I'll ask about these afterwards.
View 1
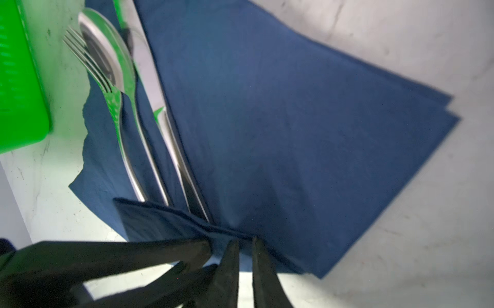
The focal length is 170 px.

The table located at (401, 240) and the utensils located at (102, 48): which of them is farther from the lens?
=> the utensils
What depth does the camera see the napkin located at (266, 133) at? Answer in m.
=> 0.078 m
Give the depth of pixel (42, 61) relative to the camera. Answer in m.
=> 0.180 m
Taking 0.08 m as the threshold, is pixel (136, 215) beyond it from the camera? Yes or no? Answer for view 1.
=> yes
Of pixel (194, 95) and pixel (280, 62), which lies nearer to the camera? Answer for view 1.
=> pixel (280, 62)
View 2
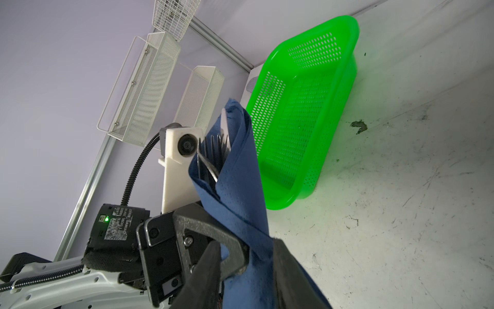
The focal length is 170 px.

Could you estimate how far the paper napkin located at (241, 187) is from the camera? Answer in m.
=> 0.104 m
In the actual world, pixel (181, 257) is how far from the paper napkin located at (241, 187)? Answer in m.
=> 0.092 m
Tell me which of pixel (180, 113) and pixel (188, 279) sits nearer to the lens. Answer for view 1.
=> pixel (188, 279)
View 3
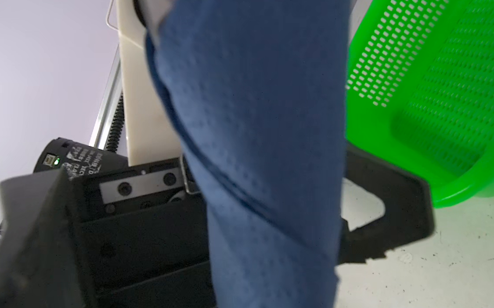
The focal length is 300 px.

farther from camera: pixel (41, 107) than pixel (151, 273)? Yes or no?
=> yes
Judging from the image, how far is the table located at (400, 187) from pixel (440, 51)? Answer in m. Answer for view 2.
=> 0.214 m
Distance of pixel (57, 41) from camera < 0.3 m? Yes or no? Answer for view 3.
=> no
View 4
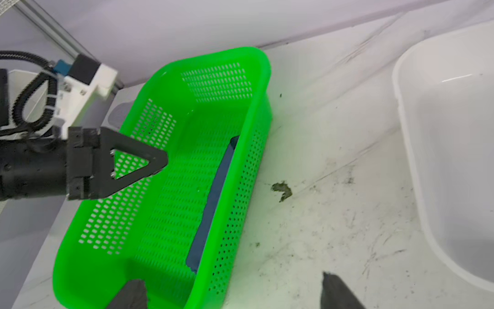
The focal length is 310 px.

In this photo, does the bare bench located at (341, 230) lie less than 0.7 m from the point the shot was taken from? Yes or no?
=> yes
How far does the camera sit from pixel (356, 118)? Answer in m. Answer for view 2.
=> 0.346 m
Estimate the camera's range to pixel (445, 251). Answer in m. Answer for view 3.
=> 0.292 m
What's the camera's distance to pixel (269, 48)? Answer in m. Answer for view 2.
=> 0.685 m
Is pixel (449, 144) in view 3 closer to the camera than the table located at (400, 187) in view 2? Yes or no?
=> no
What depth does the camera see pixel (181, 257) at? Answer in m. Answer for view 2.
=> 0.146 m
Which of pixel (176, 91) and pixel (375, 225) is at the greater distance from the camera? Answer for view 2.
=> pixel (176, 91)
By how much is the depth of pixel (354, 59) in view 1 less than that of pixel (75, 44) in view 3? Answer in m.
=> 0.541 m
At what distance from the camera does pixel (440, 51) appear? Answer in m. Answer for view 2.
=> 0.274 m
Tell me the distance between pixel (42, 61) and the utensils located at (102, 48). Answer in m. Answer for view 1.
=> 0.150 m
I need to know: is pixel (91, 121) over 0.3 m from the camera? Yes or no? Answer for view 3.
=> yes
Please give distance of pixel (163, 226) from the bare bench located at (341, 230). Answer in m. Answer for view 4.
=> 0.274 m
